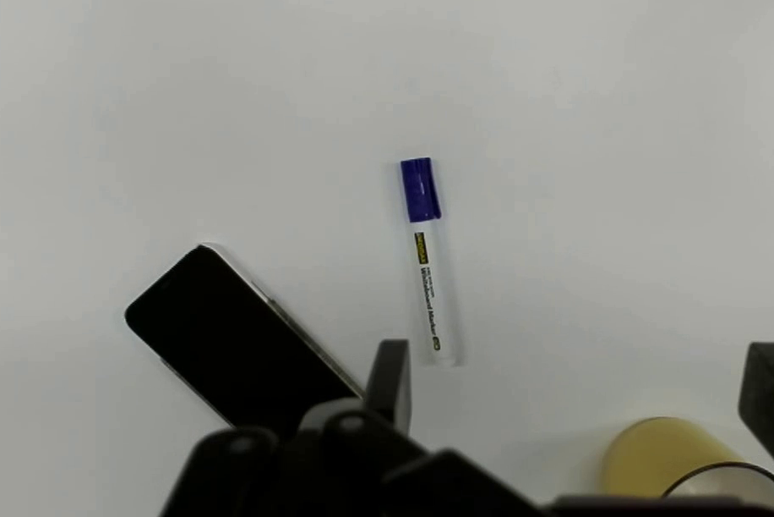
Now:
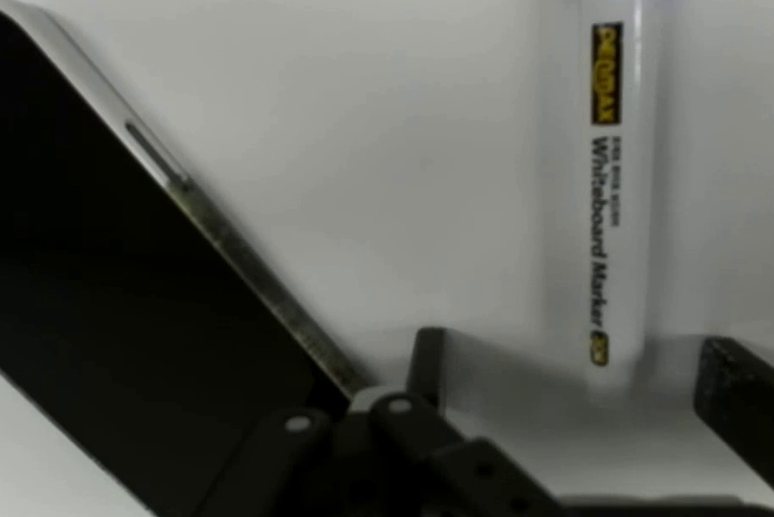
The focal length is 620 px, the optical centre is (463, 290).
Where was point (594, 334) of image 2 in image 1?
[433, 338]
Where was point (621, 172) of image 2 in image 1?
[431, 278]
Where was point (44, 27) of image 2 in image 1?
[221, 251]
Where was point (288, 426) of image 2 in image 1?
on the gripper
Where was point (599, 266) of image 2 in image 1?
[430, 312]
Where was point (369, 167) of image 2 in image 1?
[342, 287]
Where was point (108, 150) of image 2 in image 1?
[246, 291]
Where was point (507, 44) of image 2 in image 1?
[388, 239]
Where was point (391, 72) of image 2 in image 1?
[348, 253]
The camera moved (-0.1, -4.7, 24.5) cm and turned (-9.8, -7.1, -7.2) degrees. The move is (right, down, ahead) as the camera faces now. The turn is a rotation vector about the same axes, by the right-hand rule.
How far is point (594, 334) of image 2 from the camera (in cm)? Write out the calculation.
Same point in image 1: (433, 338)
Lens distortion: small
Corrected for the turn = (433, 338) rotated by (9.8, 7.1, 7.2) degrees = (511, 233)
Shift in y = 233 - 334 = -101 px
Pixels from centre = 233 - 290 = -57 px
Depth = (focal length × move down - pixels from centre × move ahead) / shift = (620 × (-4.7) - (-57) × 24.5) / (-101) = (-2914 - (-1396.5)) / (-101) = -1517.5 / (-101) = 15.0 cm
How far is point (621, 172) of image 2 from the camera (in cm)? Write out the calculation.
Same point in image 1: (431, 278)
Lens distortion: small
Corrected for the turn = (431, 278) rotated by (9.8, 7.1, 7.2) degrees = (517, 171)
Shift in x = 517 - 621 = -104 px
Pixels from centre = 517 - 463 = 54 px
Depth = (focal length × move right - pixels from centre × move ahead) / shift = (620 × (-0.1) - 54 × 24.5) / (-104) = (-62 - 1323) / (-104) = -1385 / (-104) = 13.3 cm
